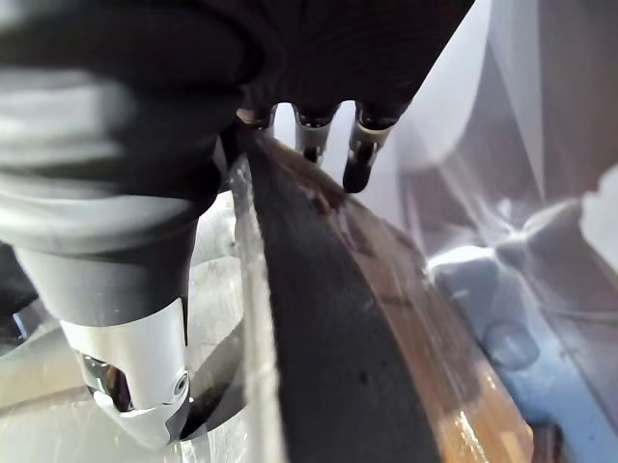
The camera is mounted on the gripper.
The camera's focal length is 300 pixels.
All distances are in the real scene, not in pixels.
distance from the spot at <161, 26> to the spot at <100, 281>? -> 0.053 m
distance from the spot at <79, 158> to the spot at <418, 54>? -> 0.074 m
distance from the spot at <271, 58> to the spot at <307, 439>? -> 0.080 m
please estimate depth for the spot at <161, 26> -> 0.042 m
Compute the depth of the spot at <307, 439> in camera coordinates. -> 0.067 m
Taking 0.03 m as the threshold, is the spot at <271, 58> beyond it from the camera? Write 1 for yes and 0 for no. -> 1
